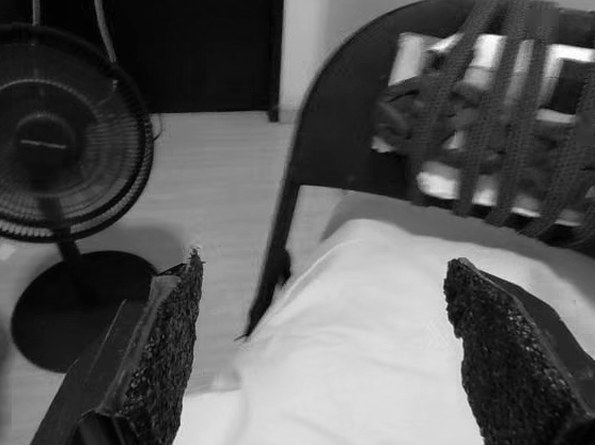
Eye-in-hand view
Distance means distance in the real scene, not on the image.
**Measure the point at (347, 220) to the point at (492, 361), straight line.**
About 38 cm.

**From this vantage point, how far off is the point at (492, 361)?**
The depth is 9 cm.

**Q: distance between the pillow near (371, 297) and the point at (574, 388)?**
Around 28 cm, point to point.

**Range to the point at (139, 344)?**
Approximately 7 cm.

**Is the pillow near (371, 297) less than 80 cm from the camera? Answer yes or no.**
Yes

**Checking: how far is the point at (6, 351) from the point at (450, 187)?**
Close to 96 cm.

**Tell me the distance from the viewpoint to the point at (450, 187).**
I'd say 36 cm.

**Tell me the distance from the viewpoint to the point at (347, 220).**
That's 46 cm.

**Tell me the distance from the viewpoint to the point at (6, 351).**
Its depth is about 89 cm.

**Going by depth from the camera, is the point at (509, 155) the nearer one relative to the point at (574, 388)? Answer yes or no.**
No

